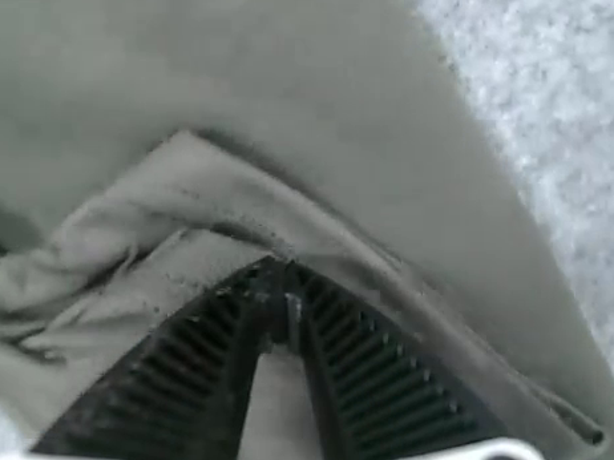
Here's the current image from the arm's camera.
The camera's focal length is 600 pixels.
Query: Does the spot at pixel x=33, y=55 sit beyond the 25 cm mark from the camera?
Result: No
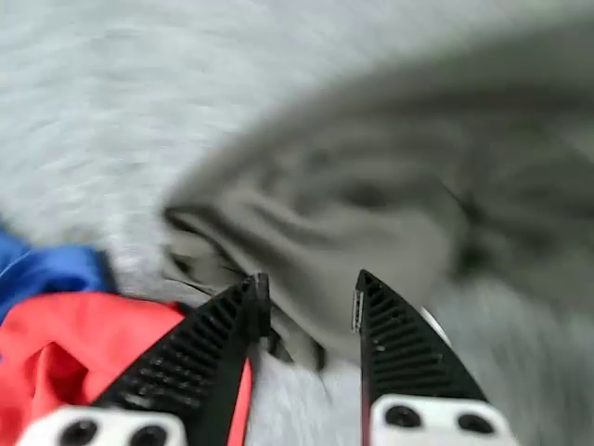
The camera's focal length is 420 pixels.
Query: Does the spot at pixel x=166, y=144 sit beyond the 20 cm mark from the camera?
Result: Yes
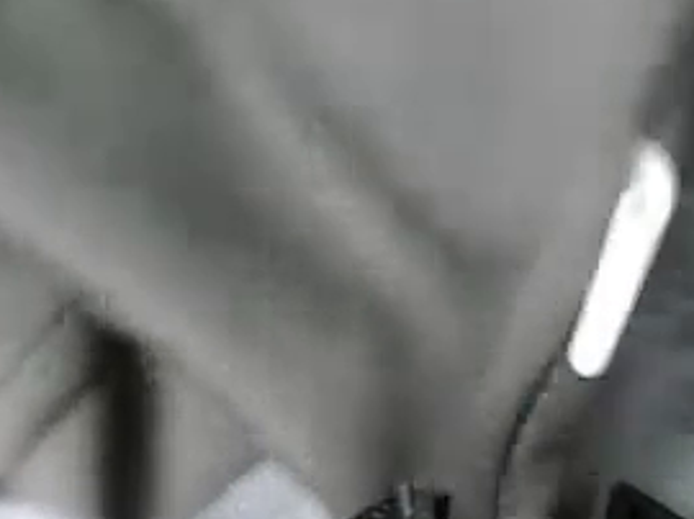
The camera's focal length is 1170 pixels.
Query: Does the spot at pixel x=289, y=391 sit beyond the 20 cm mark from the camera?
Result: No
